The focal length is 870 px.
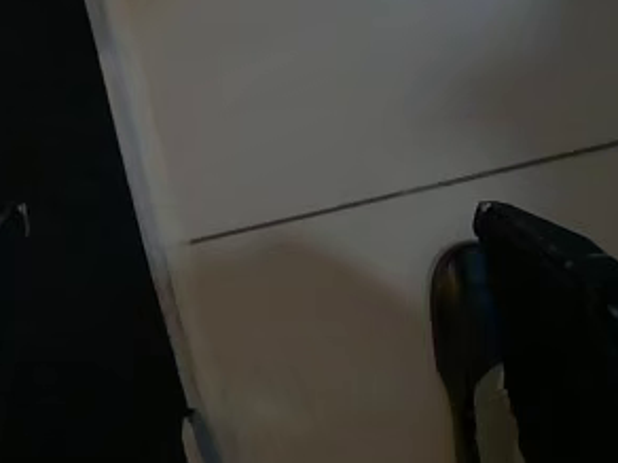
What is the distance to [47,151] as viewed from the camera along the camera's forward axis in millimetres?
650

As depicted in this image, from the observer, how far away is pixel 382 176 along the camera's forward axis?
64.1cm

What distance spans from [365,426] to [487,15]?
31.1cm

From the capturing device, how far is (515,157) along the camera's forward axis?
25.07 inches

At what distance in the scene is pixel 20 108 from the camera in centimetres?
64.8

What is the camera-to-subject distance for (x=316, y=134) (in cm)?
64.0

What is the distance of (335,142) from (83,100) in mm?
196

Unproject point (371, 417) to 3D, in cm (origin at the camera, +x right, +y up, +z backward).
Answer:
(4.4, -13.6, -65.7)

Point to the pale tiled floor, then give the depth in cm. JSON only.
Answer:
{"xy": [415, 108], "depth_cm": 63.4}

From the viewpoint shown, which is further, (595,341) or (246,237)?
(246,237)

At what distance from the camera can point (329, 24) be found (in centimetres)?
63.1

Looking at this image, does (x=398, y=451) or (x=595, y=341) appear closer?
(x=595, y=341)

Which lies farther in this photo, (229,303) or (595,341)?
(229,303)

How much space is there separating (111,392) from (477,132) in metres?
0.34

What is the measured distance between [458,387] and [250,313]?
158 mm

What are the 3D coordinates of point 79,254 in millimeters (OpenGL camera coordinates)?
(-178, -19, -655)

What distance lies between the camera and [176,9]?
0.64 meters

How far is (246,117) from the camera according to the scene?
642mm
